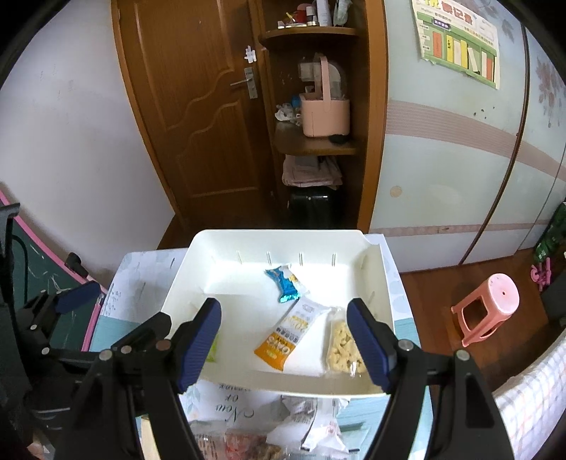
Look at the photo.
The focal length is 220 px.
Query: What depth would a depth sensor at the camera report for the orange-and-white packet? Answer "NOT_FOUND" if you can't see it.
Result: approximately 11.5 inches
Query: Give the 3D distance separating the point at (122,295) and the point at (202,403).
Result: approximately 12.6 inches
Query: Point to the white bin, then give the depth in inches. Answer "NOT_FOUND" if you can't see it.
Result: (198,244), 14.5 inches
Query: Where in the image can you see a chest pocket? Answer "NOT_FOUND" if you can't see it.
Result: NOT_FOUND
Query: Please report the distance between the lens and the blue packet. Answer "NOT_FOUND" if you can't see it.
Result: approximately 14.2 inches
